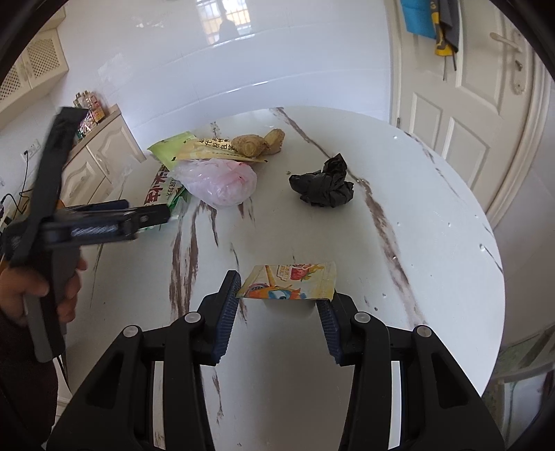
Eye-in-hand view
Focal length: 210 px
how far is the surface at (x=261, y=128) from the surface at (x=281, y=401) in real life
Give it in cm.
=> 33.4 centimetres.
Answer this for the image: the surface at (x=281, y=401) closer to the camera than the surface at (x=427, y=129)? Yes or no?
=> Yes.
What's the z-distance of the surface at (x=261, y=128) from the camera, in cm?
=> 31.0 centimetres.
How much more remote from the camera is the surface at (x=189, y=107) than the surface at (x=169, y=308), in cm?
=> 86.1 centimetres.
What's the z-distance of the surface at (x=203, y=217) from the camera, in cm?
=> 20.3 centimetres.
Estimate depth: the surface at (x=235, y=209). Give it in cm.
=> 20.1 centimetres.
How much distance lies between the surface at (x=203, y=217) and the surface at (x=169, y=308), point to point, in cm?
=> 9.5 centimetres.
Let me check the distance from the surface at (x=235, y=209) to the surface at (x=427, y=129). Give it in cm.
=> 109.9 centimetres.
